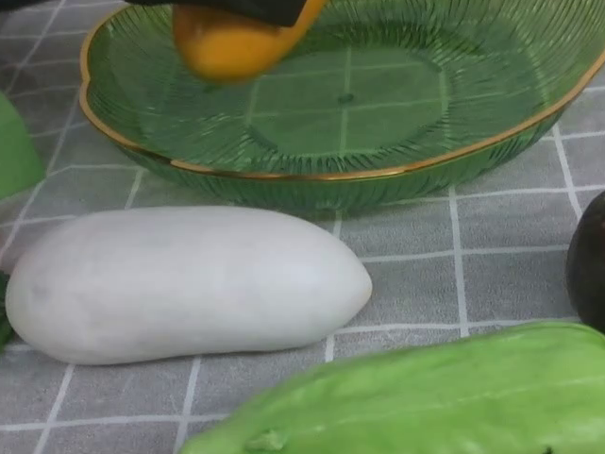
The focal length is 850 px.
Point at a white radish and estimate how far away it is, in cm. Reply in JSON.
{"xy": [187, 280], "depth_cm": 28.0}
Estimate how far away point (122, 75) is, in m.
0.42
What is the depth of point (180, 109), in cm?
43.6
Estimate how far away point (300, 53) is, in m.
0.47
